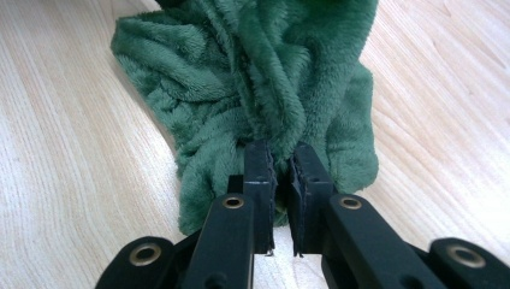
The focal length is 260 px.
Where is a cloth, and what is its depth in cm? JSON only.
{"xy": [259, 72], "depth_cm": 11.0}
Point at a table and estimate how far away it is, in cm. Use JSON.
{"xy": [65, 181], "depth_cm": 13.6}
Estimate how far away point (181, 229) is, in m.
0.121
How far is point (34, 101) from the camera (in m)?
0.150
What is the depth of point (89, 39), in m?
0.173
